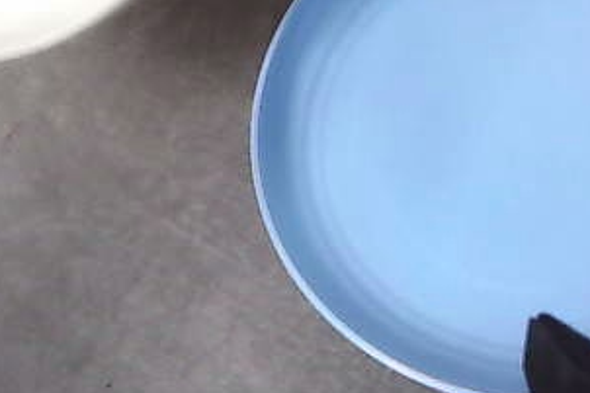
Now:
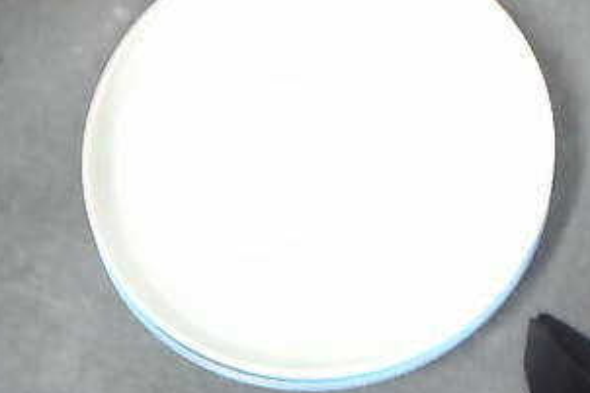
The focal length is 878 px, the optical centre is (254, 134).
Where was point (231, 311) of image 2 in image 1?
[408, 291]
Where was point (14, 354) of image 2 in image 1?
[159, 300]
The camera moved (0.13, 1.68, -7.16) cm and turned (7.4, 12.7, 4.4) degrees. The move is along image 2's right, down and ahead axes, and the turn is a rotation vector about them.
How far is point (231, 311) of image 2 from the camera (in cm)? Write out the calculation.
In image 1: (408, 291)
Lens distortion: small
Corrected for the turn = (408, 291) rotated by (-7.4, -12.7, -4.4) degrees = (230, 403)
Shift in y = 403 - 311 = 92 px
Pixels from centre = 403 - 134 = 269 px
Depth = (focal length * move down - pixels from centre * move ahead) / shift = (878 * 1.68 - 269 * (-7.16)) / 92 = (1475.04 - (-1926.04)) / 92 = 3401.08 / 92 = 37.0 cm
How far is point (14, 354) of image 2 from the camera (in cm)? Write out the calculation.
In image 1: (159, 300)
Lens distortion: small
Corrected for the turn = (159, 300) rotated by (-7.4, -12.7, -4.4) degrees = (-34, 448)
Shift in y = 448 - 354 = 94 px
Pixels from centre = 448 - 134 = 314 px
Depth = (focal length * move down - pixels from centre * move ahead) / shift = (878 * 1.68 - 314 * (-7.16)) / 94 = (1475.04 - (-2248.24)) / 94 = 3723.28 / 94 = 39.6 cm
